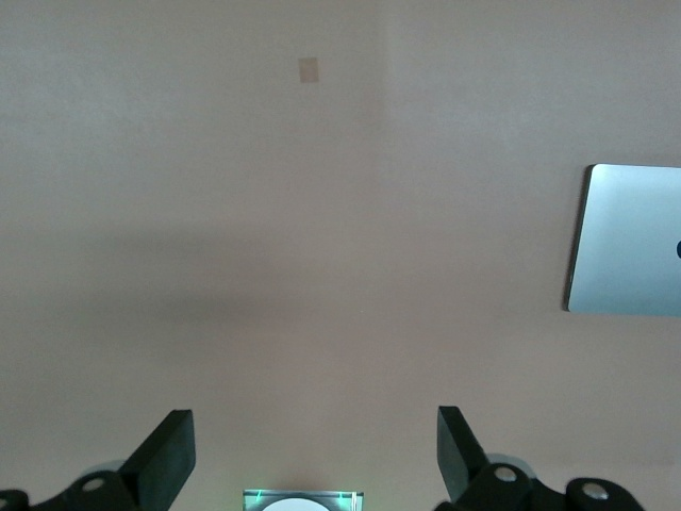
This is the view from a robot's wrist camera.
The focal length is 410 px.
how far between point (647,109) and point (422,344)
(in centimetres)
43.4 cm.
What is the distance between the camera and point (499,338), in centimetres?
60.9 cm.
How far does the camera sit from point (647,109), in centimetres?
53.5 cm.
Camera-to-point (422,344) range, in centimetres?
61.0 cm.
Who's closer to the camera, point (38,105) or point (349,423)?
Point (38,105).
From this vantage point, how far off is point (490,183), in centimetres?
55.6 cm.
Depth of point (140,163) from the viewer, in centimetres?
54.5 cm.
